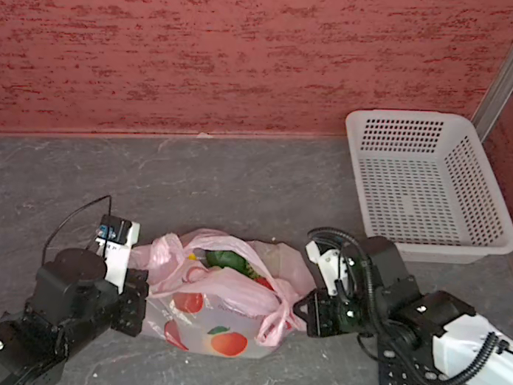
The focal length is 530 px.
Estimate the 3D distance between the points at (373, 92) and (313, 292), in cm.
59.7
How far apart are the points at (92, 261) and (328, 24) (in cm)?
71.4
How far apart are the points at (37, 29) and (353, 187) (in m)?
0.688
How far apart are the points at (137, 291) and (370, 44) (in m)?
0.733
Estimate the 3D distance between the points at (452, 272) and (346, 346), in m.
0.274
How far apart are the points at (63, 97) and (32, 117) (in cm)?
10.0
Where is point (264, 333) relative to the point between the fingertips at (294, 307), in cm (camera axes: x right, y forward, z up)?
-5.5, -6.3, -2.5
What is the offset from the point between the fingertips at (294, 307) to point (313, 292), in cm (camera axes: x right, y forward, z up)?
0.8, -10.0, 4.3
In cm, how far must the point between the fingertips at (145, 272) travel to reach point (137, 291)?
11.1
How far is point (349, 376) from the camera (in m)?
0.893
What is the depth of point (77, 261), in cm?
56.9
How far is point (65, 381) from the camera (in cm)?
88.1
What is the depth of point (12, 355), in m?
0.525
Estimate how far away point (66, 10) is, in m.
1.020
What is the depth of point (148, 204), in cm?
112.2
